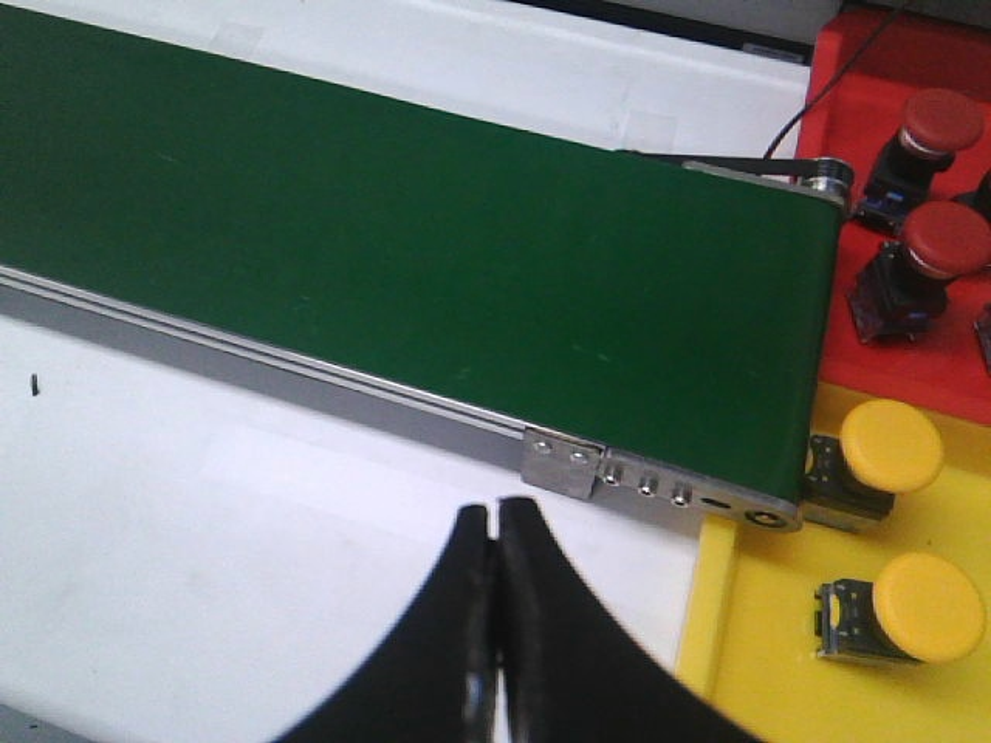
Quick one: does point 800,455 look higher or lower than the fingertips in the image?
Point 800,455 is higher in the image.
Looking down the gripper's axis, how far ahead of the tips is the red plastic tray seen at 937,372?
27 centimeters from the fingertips.
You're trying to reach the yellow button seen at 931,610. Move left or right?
Confirmed: right.
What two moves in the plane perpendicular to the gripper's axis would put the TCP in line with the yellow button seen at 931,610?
To line the gripper up with the yellow button seen at 931,610 in its own frame, it should move 15 centimeters right and 11 centimeters down.
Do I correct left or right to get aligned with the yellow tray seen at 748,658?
The answer is right.
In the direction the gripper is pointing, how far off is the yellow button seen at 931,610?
I'd say 12 centimeters.
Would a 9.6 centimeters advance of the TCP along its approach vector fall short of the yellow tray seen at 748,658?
Yes
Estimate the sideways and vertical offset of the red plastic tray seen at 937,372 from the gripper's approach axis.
It's 22 centimeters right and 8 centimeters down in the gripper's frame.
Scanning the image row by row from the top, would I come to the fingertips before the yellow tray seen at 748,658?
Yes.
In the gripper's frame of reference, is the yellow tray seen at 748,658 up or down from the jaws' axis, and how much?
In the gripper frame, the vertical correction needed to align with the yellow tray seen at 748,658 is 17 centimeters down.
